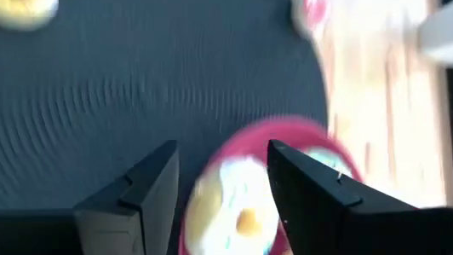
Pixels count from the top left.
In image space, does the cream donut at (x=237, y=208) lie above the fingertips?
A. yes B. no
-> B. no
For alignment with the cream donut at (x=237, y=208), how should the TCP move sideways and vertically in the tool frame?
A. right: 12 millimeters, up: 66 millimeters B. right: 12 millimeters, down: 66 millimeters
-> B. right: 12 millimeters, down: 66 millimeters
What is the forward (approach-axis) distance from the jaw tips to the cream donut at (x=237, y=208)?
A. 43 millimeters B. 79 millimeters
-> A. 43 millimeters
